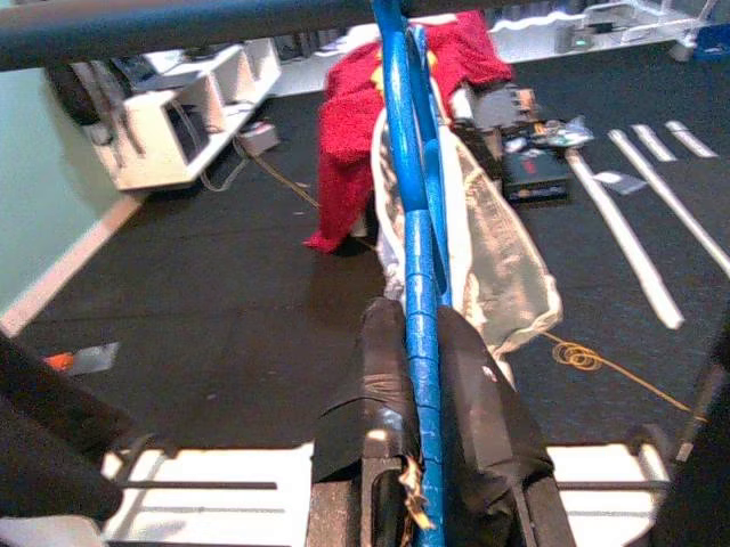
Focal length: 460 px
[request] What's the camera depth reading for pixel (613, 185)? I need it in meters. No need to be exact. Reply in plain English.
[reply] About 1.6 m.
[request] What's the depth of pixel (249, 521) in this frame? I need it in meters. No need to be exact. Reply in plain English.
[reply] Approximately 0.9 m.
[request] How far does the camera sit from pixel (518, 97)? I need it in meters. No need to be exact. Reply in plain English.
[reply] I'd estimate 1.2 m.
